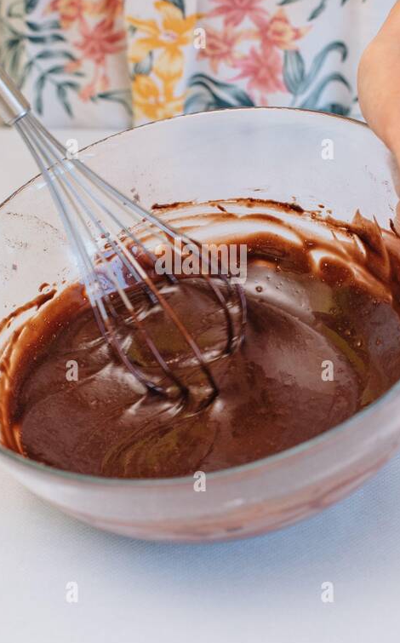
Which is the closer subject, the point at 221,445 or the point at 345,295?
the point at 221,445

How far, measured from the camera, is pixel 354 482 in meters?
0.56

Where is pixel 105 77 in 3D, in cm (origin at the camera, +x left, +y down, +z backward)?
(9, -24, -105)

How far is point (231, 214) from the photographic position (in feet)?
2.57

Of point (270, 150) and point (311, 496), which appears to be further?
point (270, 150)

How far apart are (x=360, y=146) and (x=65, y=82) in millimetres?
447

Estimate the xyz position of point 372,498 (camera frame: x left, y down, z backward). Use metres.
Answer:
(-0.10, 0.10, -0.62)

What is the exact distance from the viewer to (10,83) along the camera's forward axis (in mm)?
649

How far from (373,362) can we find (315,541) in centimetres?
12

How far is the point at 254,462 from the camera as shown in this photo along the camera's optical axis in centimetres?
49

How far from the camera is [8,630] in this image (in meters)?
0.57

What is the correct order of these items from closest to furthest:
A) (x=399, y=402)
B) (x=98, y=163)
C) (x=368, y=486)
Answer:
(x=399, y=402) < (x=368, y=486) < (x=98, y=163)

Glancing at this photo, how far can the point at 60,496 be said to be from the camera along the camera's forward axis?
53 centimetres

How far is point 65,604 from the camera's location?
1.91 feet

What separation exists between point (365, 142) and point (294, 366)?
157 mm

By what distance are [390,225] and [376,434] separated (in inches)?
8.8

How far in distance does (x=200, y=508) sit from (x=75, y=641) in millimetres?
119

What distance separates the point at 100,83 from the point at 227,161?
1.12ft

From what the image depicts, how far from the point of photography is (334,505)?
23.7 inches

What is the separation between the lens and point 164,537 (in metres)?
0.55

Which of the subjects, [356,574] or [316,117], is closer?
[356,574]

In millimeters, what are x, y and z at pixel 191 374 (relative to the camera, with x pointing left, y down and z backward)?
(6, 33, -667)

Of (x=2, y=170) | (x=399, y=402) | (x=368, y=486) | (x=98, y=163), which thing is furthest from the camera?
(x=2, y=170)
